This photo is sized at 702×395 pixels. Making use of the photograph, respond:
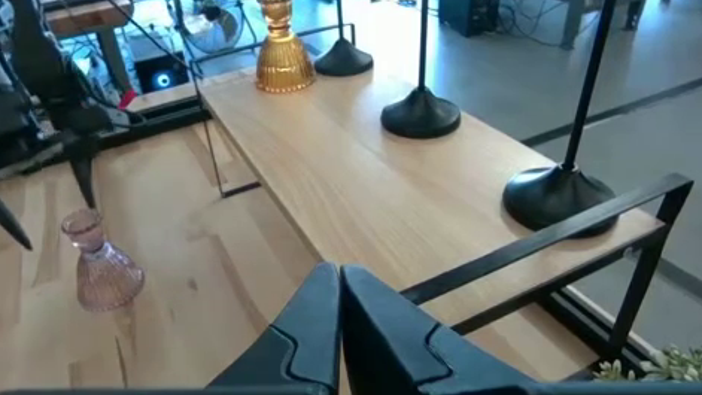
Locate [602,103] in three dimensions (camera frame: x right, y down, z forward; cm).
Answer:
(125.6, -47.0, 258.2)

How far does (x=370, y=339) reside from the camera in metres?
0.080

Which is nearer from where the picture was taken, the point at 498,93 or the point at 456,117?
the point at 456,117

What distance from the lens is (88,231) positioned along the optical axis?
44.1 centimetres

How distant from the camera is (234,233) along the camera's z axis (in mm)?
561

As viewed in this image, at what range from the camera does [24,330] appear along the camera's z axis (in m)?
0.444

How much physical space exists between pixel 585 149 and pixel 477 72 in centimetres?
98.5

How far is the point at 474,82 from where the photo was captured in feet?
9.515

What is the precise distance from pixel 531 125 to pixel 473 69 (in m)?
0.760

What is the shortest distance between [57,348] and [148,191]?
26.0 cm

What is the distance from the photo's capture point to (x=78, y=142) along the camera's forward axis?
0.460 meters

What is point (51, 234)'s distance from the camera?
56.8 centimetres

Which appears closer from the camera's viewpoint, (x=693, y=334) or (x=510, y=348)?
(x=510, y=348)

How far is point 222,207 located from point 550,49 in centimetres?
312.3

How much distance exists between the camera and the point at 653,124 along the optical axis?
2391mm

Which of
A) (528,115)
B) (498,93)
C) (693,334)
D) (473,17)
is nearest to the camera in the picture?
(693,334)

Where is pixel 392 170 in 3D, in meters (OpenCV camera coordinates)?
(0.031, -0.020, 0.380)

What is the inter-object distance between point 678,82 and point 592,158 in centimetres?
98.2

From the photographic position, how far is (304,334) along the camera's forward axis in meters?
0.071

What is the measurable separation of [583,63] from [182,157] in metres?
2.921

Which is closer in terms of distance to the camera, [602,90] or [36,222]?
[36,222]

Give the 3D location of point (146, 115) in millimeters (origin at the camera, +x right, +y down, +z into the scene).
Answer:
(-352, -141, 806)

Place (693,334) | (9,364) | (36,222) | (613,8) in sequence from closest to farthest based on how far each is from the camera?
(613,8) < (9,364) < (36,222) < (693,334)
